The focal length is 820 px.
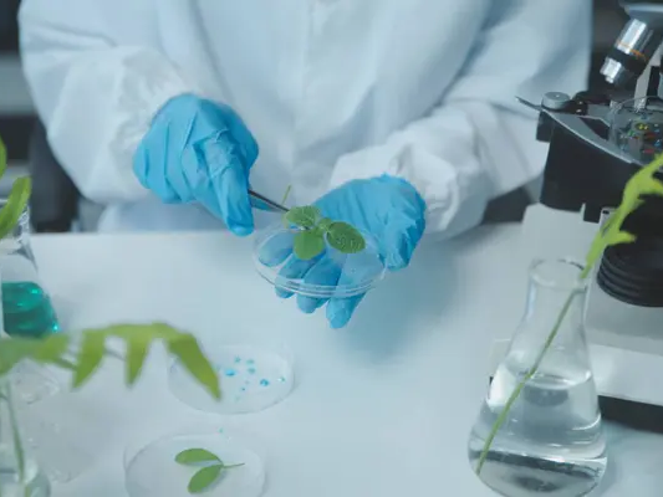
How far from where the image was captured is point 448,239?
1.01m

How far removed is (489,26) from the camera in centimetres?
115

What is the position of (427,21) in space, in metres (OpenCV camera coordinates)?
(0.12, -0.29, 1.06)

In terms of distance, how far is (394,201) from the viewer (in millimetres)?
889

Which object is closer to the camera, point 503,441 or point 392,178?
point 503,441

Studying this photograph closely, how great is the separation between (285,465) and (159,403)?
0.44 feet

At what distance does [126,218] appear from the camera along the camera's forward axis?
47.2 inches

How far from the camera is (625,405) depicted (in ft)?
2.33

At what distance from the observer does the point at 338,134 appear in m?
1.13

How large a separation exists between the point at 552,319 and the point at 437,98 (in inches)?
24.1

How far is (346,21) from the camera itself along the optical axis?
1.07 m

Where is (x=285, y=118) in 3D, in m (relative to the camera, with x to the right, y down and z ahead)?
(-0.06, -0.18, 1.15)

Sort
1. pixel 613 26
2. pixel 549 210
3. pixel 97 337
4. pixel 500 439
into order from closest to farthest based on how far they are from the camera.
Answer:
pixel 97 337 < pixel 500 439 < pixel 549 210 < pixel 613 26

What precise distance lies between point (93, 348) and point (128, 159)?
2.35 ft

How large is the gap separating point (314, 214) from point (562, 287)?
0.93 feet

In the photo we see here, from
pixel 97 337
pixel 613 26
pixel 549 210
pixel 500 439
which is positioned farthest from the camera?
pixel 613 26

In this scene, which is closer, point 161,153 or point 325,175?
point 161,153

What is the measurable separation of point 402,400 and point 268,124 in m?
0.54

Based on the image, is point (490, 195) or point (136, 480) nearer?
point (136, 480)

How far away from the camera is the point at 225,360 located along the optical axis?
790 mm

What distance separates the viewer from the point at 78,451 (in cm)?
67

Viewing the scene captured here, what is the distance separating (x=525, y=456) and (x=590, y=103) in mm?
323

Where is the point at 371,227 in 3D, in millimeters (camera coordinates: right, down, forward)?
(43, -22, 890)
